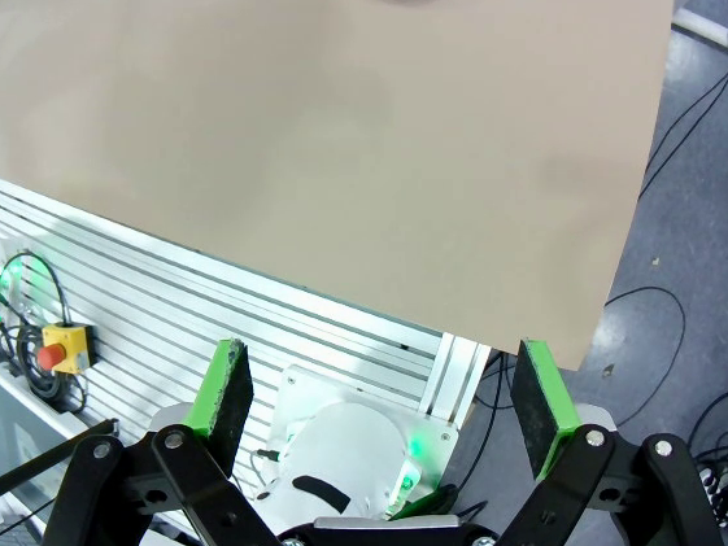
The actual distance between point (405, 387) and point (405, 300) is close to twenty-one centimetres.
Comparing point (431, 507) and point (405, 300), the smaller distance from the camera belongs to point (405, 300).
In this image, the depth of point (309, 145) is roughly forty-one centimetres.
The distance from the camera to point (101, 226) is sixty-seven centimetres.
